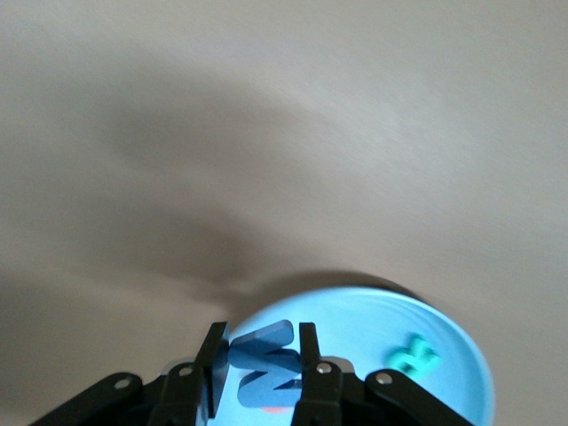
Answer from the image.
The z-distance from the camera to pixel [270, 105] is 20.3 cm.
From the lens, the blue plate @ [462, 354] is about 23.2 cm away.
Pixel [496, 303] lies at roughly 24.0 cm from the camera.
